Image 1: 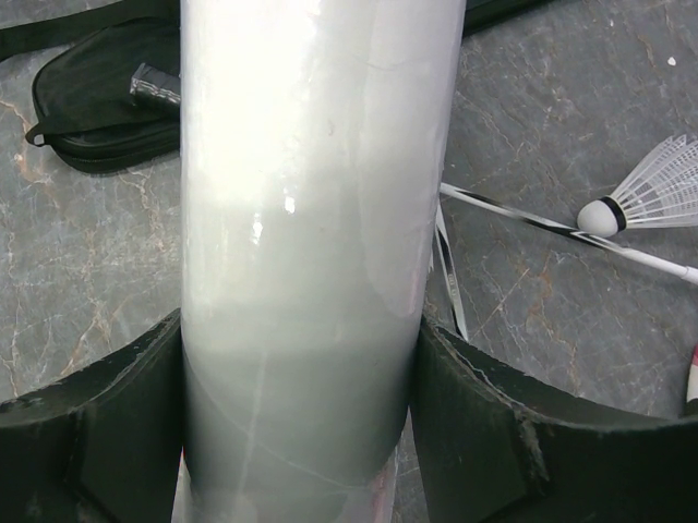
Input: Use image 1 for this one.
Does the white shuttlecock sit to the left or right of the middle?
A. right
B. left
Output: A
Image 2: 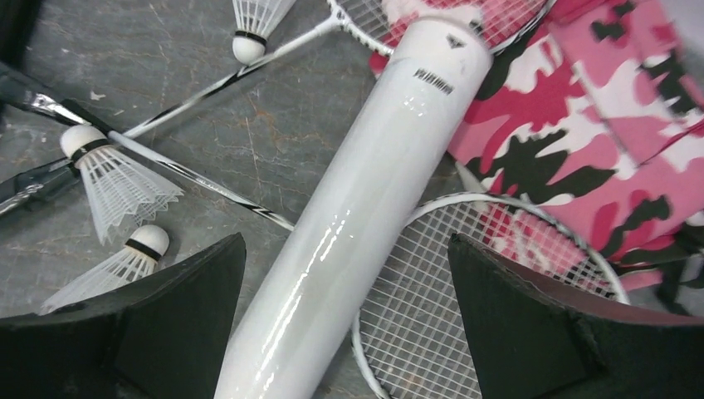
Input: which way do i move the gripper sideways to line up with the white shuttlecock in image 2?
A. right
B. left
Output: B
